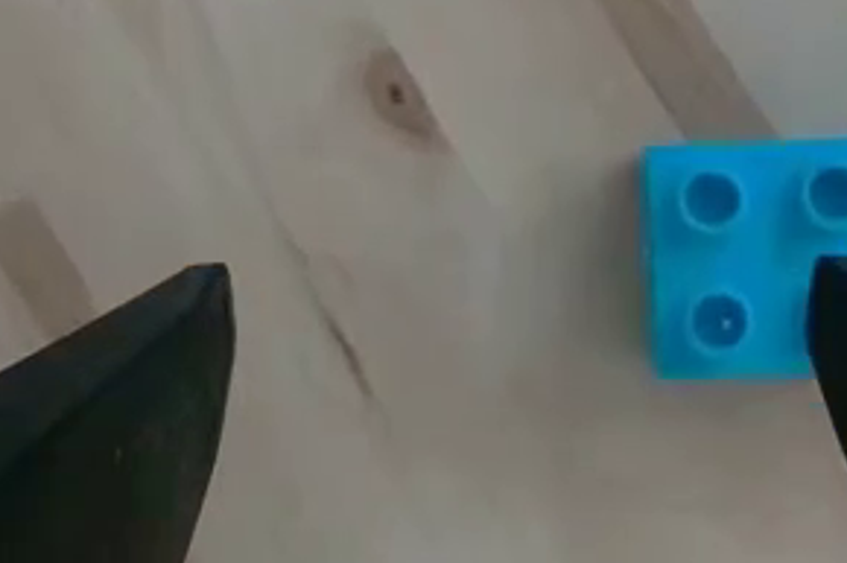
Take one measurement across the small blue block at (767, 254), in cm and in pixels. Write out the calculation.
True size ≈ 3.1 cm
Edges: (764, 144), (772, 377)
Apparent size = sqrt((772 - 764)^2 + (377 - 144)^2) = 233 px
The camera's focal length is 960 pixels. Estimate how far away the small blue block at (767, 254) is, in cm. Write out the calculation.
Depth = focal length * true size / apparent size = 960 * 3.1 / 233 = 12.8 cm
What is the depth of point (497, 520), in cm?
14.7
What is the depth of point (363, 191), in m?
0.154
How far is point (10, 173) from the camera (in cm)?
16.1
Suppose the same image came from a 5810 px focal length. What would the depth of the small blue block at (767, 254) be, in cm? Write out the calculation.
Depth = focal length * true size / apparent size = 5810 * 3.1 / 233 = 77.3 cm
